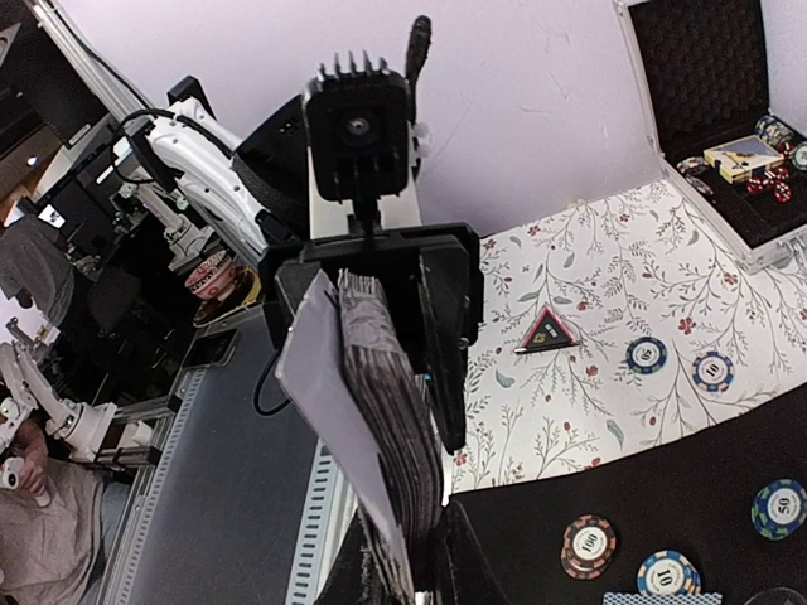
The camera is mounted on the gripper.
the silver case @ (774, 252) forward offset from the gripper tips along the tool axis (cm) = 24.0
gripper tip distance to the triangle @ (547, 334) (cm) = 36.1
the floral cloth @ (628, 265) offset left or right of the gripper (cm) = right 24.5
the silver case side-to-side offset relative to the gripper (cm) = right 36.4
